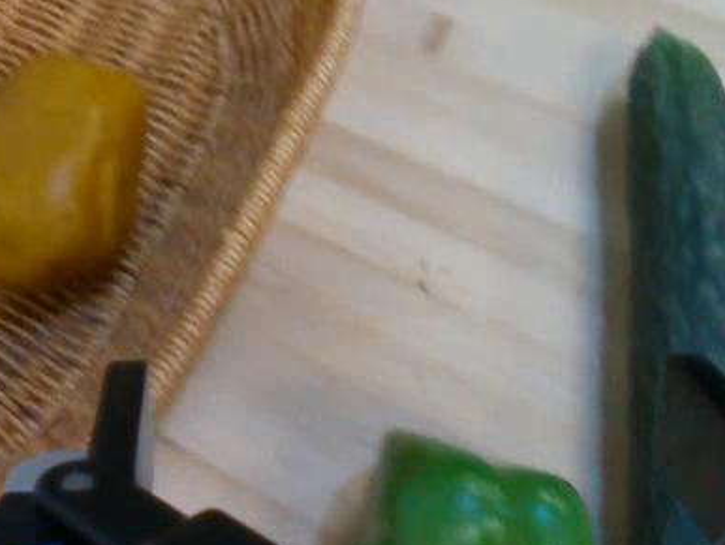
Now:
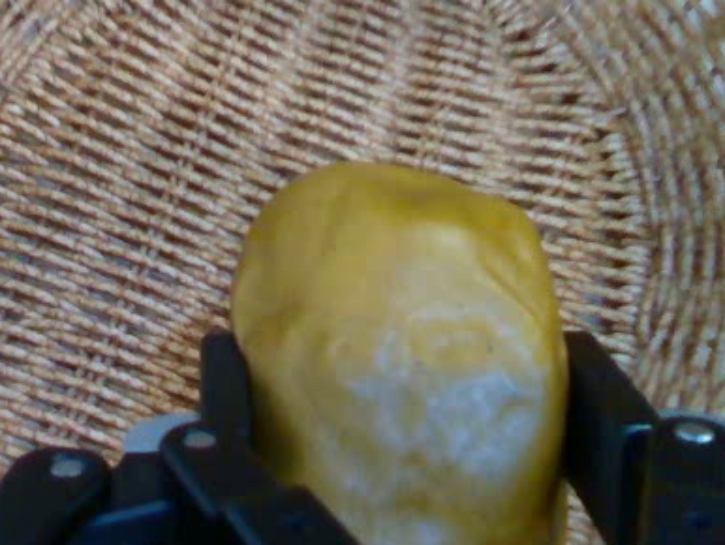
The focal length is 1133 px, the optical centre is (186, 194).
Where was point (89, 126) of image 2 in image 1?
out of view
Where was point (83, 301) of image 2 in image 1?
out of view
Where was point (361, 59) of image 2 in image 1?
out of view
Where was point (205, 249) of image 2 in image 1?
out of view
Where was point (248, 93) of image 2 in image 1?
out of view
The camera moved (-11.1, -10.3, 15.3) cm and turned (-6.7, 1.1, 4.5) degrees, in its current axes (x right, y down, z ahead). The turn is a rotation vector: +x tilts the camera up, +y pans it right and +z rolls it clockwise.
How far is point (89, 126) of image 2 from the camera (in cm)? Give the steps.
In image 1: out of view, so can't triangulate
Estimated depth ≈ 30.1 cm
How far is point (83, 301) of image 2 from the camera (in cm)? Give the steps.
In image 1: out of view, so can't triangulate
Estimated depth ≈ 28.3 cm
